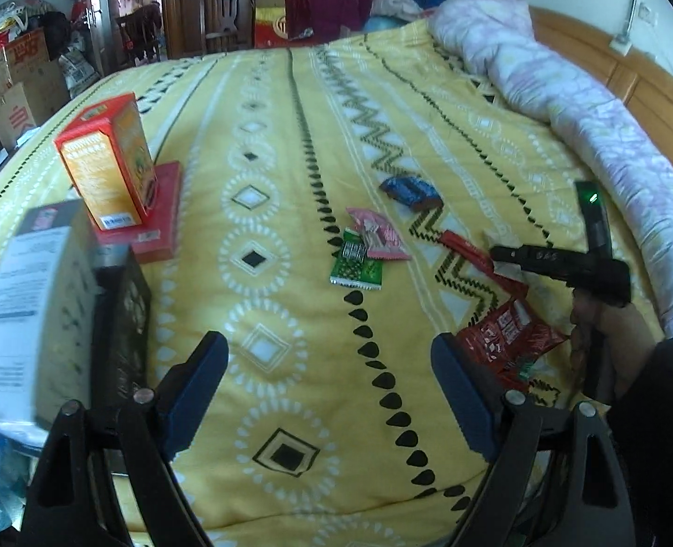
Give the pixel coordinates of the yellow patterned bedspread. (283, 121)
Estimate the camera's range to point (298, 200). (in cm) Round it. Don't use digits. thirty-five centimetres
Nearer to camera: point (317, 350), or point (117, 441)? point (117, 441)
